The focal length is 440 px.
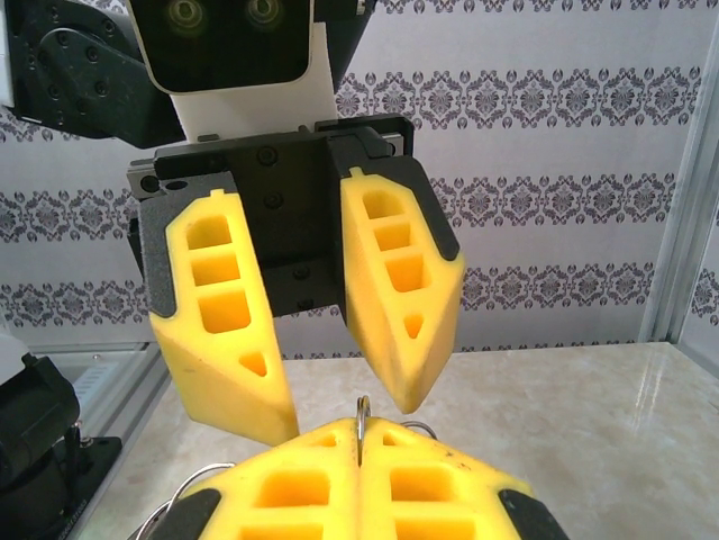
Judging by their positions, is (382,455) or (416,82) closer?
(382,455)

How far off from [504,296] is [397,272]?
0.603m

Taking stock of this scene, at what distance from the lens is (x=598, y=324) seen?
2.300 feet

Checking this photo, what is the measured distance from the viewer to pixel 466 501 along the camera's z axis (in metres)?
0.063

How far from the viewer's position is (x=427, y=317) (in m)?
0.104

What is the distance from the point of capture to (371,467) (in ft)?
0.229

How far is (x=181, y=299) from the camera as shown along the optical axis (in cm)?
10.0

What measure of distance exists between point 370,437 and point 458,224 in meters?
0.579

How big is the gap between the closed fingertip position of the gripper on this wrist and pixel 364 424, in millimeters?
10

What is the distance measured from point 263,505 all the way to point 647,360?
67.8 centimetres

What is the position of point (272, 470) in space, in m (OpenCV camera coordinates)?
(-0.014, 0.031, 0.070)

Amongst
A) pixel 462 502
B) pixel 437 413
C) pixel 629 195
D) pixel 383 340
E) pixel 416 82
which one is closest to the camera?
pixel 462 502

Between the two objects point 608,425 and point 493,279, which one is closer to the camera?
point 608,425

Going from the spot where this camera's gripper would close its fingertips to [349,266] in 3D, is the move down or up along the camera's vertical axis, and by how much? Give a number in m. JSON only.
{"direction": "up", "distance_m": 0.038}

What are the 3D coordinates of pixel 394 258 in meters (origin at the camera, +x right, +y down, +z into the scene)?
(0.009, -0.004, 0.113)

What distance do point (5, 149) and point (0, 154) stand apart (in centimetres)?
1.0

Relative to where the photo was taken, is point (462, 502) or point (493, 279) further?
point (493, 279)

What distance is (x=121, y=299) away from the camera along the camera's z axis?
2.134 feet

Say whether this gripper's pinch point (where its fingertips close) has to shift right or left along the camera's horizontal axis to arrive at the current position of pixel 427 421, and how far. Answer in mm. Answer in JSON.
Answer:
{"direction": "right", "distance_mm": 76}

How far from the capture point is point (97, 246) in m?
0.620

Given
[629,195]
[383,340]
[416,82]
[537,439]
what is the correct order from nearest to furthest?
[383,340], [537,439], [416,82], [629,195]

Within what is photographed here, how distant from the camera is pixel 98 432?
0.492 metres

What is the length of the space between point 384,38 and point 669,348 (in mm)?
577

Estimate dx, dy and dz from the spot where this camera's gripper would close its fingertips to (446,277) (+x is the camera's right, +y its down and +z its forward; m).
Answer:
(0.021, -0.035, 0.018)

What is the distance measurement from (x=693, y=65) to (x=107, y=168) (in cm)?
77.6

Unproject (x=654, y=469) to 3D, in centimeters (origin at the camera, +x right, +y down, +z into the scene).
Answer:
(28.7, 19.0, 42.6)

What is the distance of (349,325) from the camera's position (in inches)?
6.04
